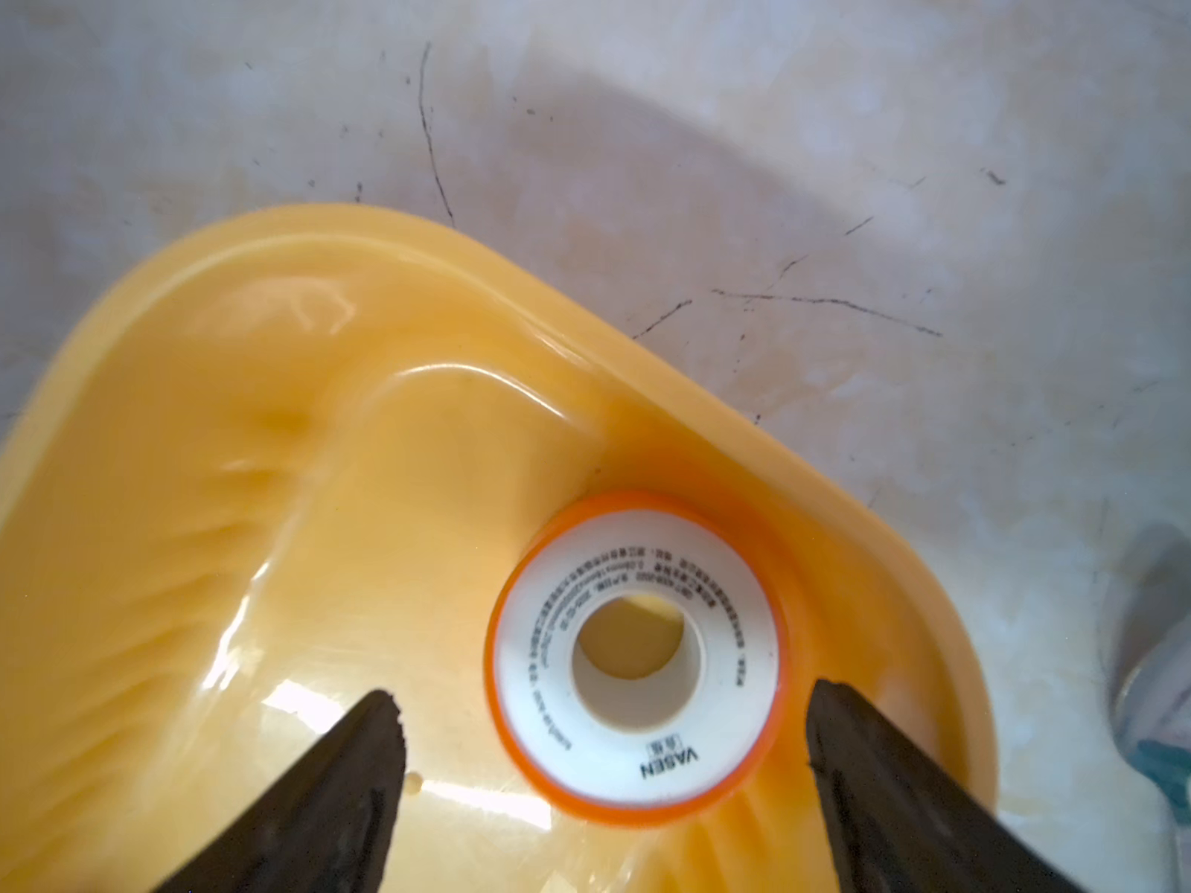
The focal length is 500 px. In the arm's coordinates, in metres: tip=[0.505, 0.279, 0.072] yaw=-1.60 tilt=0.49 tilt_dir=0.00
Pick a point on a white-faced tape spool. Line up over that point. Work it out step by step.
White-faced tape spool: at (671, 730)
Where the gripper would land: (614, 629)
Offset right in the image ≈ 0.013 m
Offset up in the image ≈ -0.015 m
Image right, in the arm's axes = (cos(yaw), sin(yaw)) = (cos(-1.60), sin(-1.60)) = (-0.029, -1.000)
Image up, in the arm's axes = (-sin(yaw), cos(yaw)) = (1.000, -0.029)
Move = offset right · image right + offset up · image up = 0.013 · (-0.029, -1.000) + (-0.015) · (1.000, -0.029) = (-0.015, -0.013) m
Goal = tip + move = (0.505, 0.279) + (-0.015, -0.013) = (0.490, 0.266) m
Length of the move = √((-0.015)² + (-0.013)²) = 0.01985 m
Lined up before moving (within 0.02 m)? 0.01985 < 0.02, so yes
